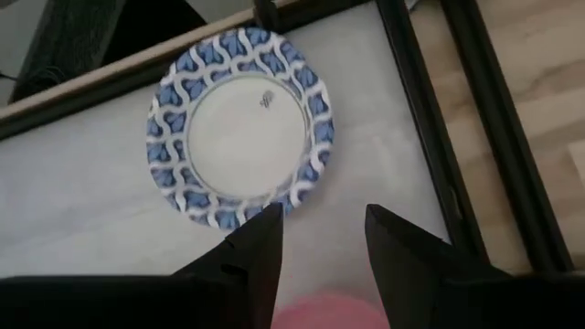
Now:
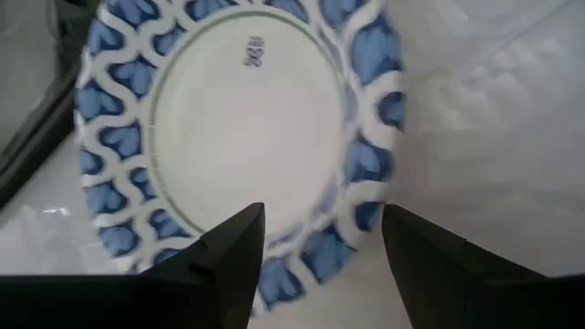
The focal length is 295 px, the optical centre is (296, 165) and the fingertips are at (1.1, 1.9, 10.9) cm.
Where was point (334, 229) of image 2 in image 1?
[288, 198]
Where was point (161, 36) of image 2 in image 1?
[217, 72]
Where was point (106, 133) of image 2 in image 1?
[168, 115]
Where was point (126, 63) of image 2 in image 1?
[193, 80]
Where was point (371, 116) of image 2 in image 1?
[315, 157]
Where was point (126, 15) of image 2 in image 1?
[205, 57]
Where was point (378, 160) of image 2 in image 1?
[313, 174]
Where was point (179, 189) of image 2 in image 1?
[203, 161]
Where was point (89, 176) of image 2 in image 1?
[152, 137]
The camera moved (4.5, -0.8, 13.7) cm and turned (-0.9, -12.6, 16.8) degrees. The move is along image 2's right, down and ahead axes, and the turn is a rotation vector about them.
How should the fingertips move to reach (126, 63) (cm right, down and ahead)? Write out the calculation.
Same point in image 1: (193, 80)
Lens distortion: small
Without the rotation = (193, 80) rotated by (0.9, 12.6, -16.8) degrees = (241, 103)
Shift in x = 241 − 126 = 115 px
Pixels from centre = 241 − 296 = -55 px
Depth = (focal length × move right − pixels from centre × move ahead) ÷ shift = (295 × 4.5 − (-55) × 13.7) ÷ 115 = (1327.5 − (-753.5)) ÷ 115 = 2081 ÷ 115 = 18.1 cm
Right of the camera = (x − centre x) × depth ÷ focal length = (126 − 296) × 18.1 ÷ 295 = -10.4 cm
Down from the camera = (y − centre y) × depth ÷ focal length = (63 − 165) × 18.1 ÷ 295 = -6.3 cm
Offset = (right, down, depth) − fingertips = (-10.4, -6.3, 18.1) − (1.1, 1.9, 10.9) = (-11.5, -8.2, 7.2) cm
Between the fingers? no
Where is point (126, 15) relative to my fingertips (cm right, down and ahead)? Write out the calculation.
Same point in image 1: (205, 57)
Lens distortion: small
Without the rotation = (205, 57) rotated by (0.9, 12.6, -16.8) degrees = (245, 78)
Shift in x = 245 − 126 = 119 px
Pixels from centre = 245 − 296 = -51 px
Depth = (focal length × move right − pixels from centre × move ahead) ÷ shift = (295 × 4.5 − (-51) × 13.7) ÷ 119 = (1327.5 − (-698.7)) ÷ 119 = 2026.2 ÷ 119 = 17.0 cm
Right of the camera ≈ -9.9 cm
Down from the camera ≈ -8.7 cm
Offset = (right, down, depth) − fingertips = (-9.9, -8.7, 17.0) − (1.1, 1.9, 10.9) = (-11.0, -10.6, 6.1) cm
Between the fingers? no
